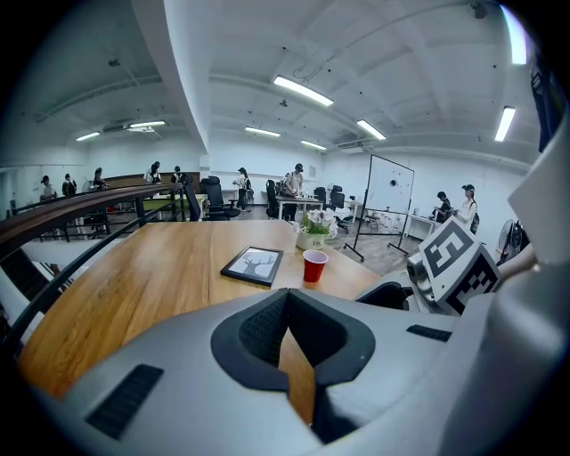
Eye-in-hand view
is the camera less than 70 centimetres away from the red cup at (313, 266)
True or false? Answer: True
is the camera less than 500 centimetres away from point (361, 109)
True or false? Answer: True
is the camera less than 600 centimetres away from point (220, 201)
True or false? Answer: True
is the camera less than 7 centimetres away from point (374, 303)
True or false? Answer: False
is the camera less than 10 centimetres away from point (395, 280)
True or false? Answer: False
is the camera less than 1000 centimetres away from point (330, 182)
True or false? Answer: True
